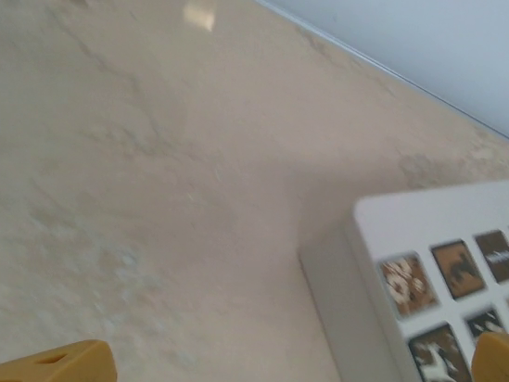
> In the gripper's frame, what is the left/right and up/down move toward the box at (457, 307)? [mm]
112 millimetres to the right and 84 millimetres down
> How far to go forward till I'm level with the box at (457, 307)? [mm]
120 millimetres
